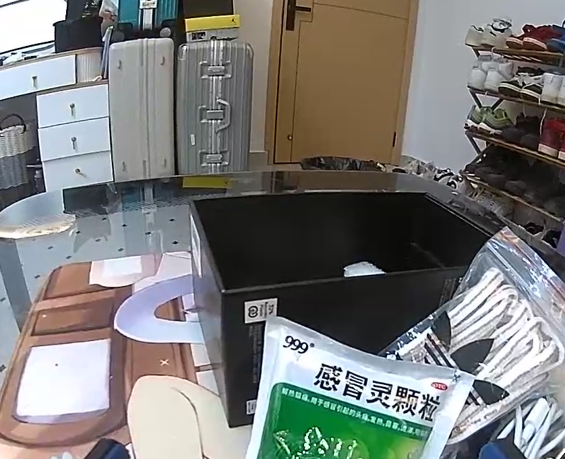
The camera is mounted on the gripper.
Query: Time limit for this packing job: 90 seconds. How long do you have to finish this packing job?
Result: I have 90 seconds to finish it.
Query: How much more distant than the medicine sachets at pixel [357, 418] is the spot at pixel [61, 15]?
Result: Roughly 5.3 ft farther from the camera.
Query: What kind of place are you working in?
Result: I'm in a room in a home, at a glass-topped table with a patterned mat on it.
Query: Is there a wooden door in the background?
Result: Yes, there is a closed wooden door at the back of the room.
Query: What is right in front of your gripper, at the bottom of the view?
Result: A green and white packet
Query: Where along the depth axis is the spot at pixel [145, 4], counting from the camera?
Result: Roughly 5.3 ft from the viewpoint.
Query: Using depth, how far is the medicine sachets at pixel [357, 418] from the spot at pixel [411, 170]?
Result: ~7.5 ft
